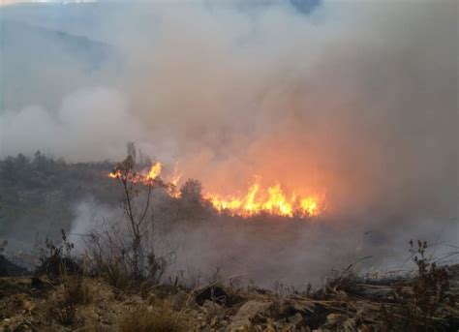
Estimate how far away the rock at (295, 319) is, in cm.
383.8
